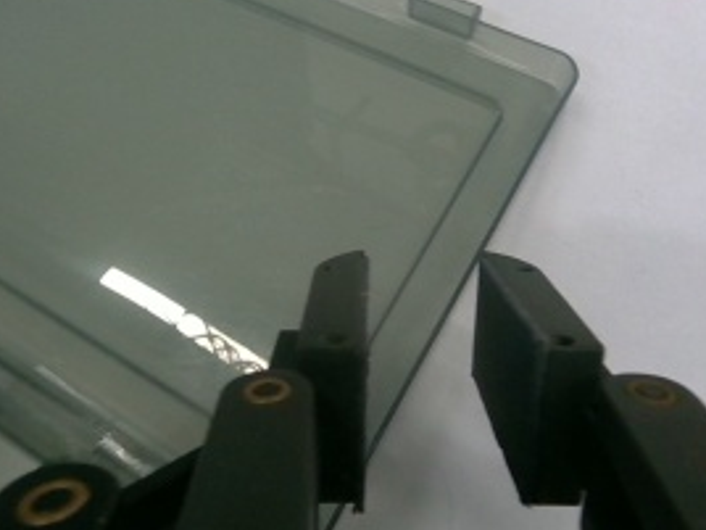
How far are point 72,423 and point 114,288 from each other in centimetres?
3.7

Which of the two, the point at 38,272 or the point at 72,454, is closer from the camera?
the point at 72,454

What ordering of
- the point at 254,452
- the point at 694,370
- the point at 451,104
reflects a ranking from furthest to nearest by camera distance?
the point at 451,104
the point at 694,370
the point at 254,452

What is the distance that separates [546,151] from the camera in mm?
153

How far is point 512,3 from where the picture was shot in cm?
16.5

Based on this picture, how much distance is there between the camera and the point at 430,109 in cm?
16.0

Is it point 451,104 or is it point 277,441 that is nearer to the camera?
point 277,441

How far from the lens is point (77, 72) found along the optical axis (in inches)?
7.28

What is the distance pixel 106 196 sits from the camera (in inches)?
6.71

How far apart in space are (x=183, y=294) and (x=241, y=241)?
2.1cm

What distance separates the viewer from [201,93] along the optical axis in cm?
17.4

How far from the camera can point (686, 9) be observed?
0.156 meters

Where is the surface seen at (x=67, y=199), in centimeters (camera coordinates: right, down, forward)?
(-8.4, -1.9, 17.2)

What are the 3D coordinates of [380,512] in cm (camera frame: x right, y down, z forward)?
(0.7, 6.0, 13.7)

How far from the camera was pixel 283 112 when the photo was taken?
0.168 metres

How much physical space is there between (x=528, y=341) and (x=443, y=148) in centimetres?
8.9

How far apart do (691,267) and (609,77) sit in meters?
0.056

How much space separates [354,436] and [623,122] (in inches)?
4.73

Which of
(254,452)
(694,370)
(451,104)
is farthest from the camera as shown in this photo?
(451,104)

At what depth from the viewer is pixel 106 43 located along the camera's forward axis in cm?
18.6

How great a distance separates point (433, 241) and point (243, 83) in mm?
75

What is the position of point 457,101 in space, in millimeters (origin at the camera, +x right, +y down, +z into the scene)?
(29, -45, 159)

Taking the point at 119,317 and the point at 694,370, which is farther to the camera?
the point at 119,317
